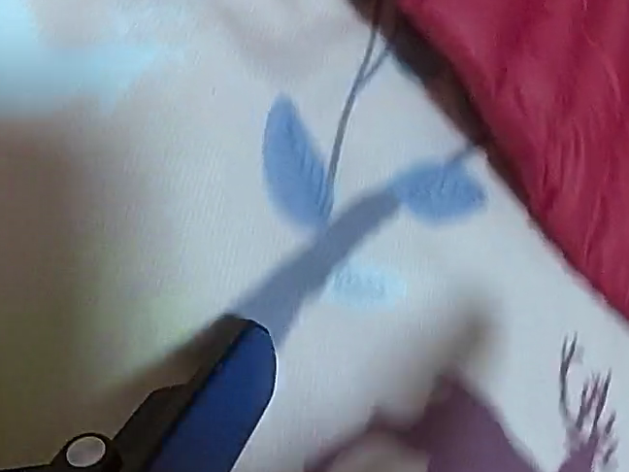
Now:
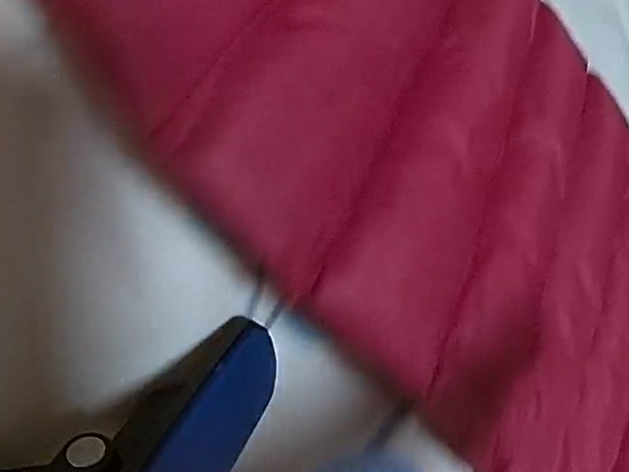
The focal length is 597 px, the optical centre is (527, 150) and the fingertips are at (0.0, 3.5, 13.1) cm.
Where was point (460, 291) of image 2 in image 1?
[517, 34]
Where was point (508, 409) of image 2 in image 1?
[552, 150]
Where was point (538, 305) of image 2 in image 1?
[573, 74]
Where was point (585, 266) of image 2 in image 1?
[609, 66]
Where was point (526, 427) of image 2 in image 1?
[568, 172]
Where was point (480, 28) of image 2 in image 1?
out of view
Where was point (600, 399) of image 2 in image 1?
out of view
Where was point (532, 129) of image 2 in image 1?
out of view
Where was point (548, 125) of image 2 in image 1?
out of view
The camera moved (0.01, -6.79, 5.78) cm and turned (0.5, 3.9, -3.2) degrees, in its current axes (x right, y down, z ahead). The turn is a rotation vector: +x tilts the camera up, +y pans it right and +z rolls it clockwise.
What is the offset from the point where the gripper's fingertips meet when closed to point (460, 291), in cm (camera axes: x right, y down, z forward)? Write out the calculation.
Match in image 1: (517, 34)
Lens distortion: small
With the camera's turn undone = (517, 34) rotated by (-0.5, -3.9, 3.2) degrees = (483, 38)
Shift in y = 38 - 291 = -253 px
Pixels from centre = 38 - 150 = -112 px
Depth = (focal length × move down - pixels from centre × move ahead) / shift = (597 × (-6.79) - (-112) × 5.78) / (-253) = (-4053.63 - (-647.36)) / (-253) = -3406.27 / (-253) = 13.5 cm
Right of the camera = (x - centre x) × depth / focal length = (460 - 527) × 13.5 / 597 = -1.5 cm
Down from the camera = (y - centre y) × depth / focal length = (291 - 150) × 13.5 / 597 = 3.2 cm
From the fingertips = (right, down, depth) - fingertips = (-1.5, 3.2, 13.5) - (0.0, 3.5, 13.1) = (-1.5, -0.3, 0.4) cm
Is that point where the fingertips would close? yes
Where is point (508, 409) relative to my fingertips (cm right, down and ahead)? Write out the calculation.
Match in image 1: (552, 150)
Lens distortion: large, but it mostly cancels out here
With the camera's turn undone = (552, 150) rotated by (-0.5, -3.9, 3.2) degrees = (511, 155)
Shift in y = 155 - 409 = -254 px
Pixels from centre = 155 - 150 = 5 px
Depth = (focal length × move down - pixels from centre × move ahead) / shift = (597 × (-6.79) - 5 × 5.78) / (-254) = (-4053.63 - 28.9) / (-254) = -4082.53 / (-254) = 16.1 cm
Right of the camera ≈ -0.6 cm
Down from the camera ≈ 7.5 cm
From the fingertips = (right, down, depth) - fingertips = (-0.6, 7.5, 16.1) - (0.0, 3.5, 13.1) = (-0.6, 4.0, 3.0) cm
Is that point where the fingertips would close? no
